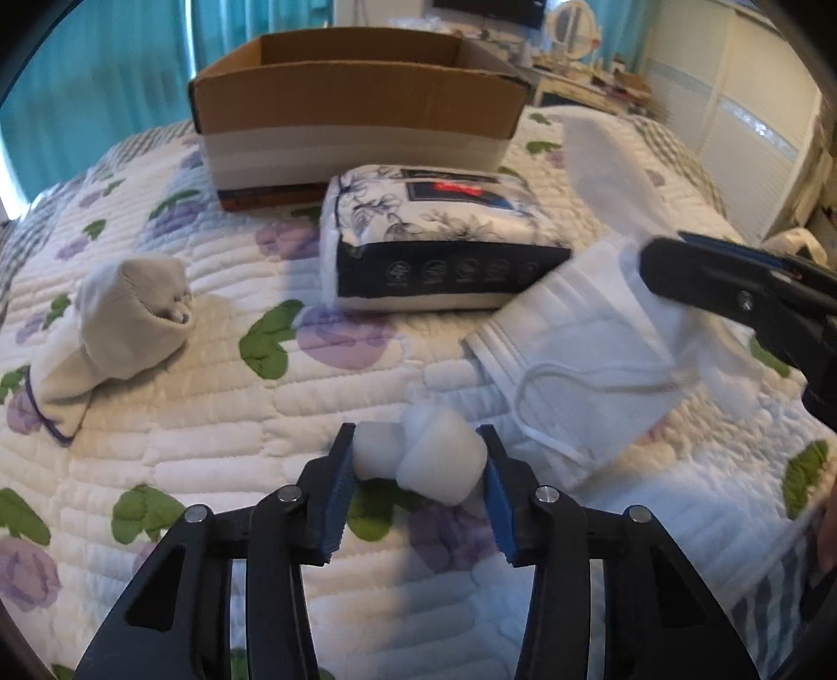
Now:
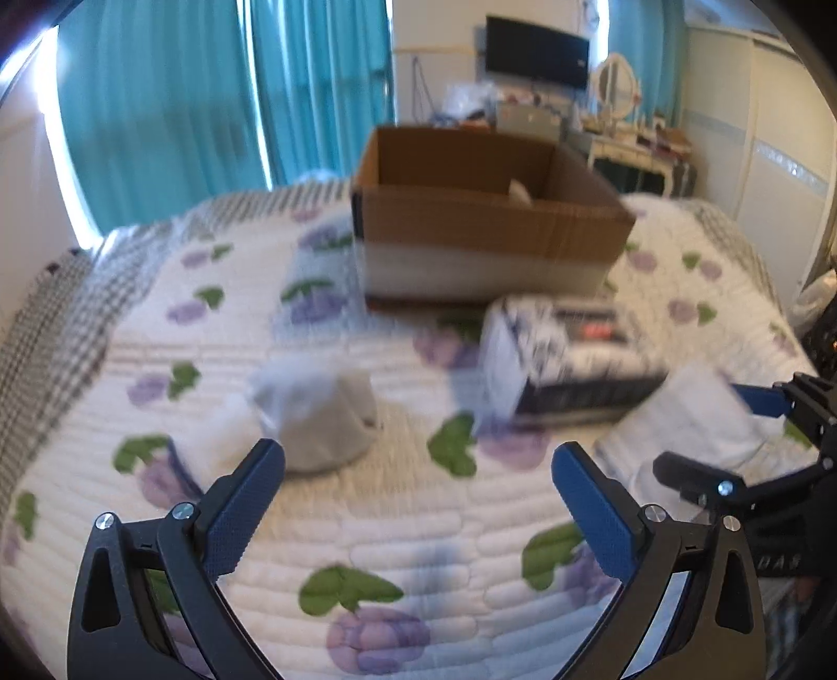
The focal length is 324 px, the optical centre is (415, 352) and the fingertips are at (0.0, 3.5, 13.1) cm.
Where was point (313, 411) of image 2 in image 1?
[101, 301]
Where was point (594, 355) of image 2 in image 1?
[446, 211]
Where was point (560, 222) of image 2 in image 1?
[423, 80]
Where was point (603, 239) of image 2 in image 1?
[488, 106]
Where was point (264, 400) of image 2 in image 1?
[79, 302]
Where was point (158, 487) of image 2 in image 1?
[18, 413]
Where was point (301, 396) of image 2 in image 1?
[93, 288]
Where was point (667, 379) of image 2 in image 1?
[571, 256]
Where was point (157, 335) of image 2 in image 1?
[45, 275]
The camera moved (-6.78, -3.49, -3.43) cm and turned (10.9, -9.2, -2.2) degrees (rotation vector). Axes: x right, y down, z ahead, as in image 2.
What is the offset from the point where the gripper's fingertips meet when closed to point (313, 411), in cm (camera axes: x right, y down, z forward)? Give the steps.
Same point in image 1: (101, 301)
Lens distortion: too large to triangulate
Estimated depth ~ 14.2 cm
Right of the camera ~ -4.7 cm
Down from the camera ~ 2.7 cm
From the fingertips = (right, down, depth) - fingertips = (-4.7, 2.7, 14.2) - (0.0, 3.5, 13.1) = (-4.7, -0.8, 1.1) cm
Between the fingers? maybe
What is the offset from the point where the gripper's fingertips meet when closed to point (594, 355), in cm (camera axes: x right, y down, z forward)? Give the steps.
Same point in image 1: (446, 211)
Lens distortion: too large to triangulate
Estimated depth ~ 16.8 cm
Right of the camera ~ 10.4 cm
Down from the camera ~ 0.2 cm
From the fingertips = (right, down, depth) - fingertips = (10.4, 0.2, 16.8) - (0.0, 3.5, 13.1) = (10.4, -3.3, 3.7) cm
Between the fingers? no
